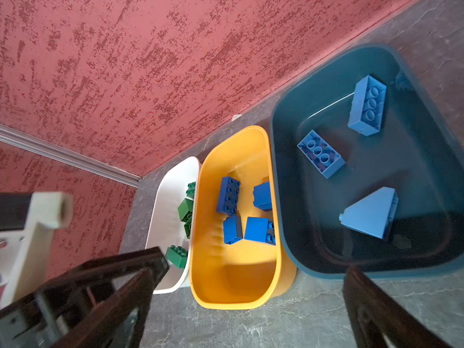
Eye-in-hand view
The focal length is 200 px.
If the teal container located at (x=412, y=158) stays put, which way does the yellow container located at (x=242, y=273) go to reach it, right or left?
Options: right | left
right
For the white container located at (x=166, y=230) to reach the yellow container located at (x=242, y=273), which depth direction relative to the camera is needed: farther or closer?
Options: closer | farther
closer
In the photo, is the teal container located at (x=412, y=158) further right or further left than the white container located at (x=166, y=230)?
Options: left | right
right
Compared to the teal container located at (x=412, y=158), which way vertically is the white container located at (x=166, y=230) in the image, down or up?
Options: down | up
down
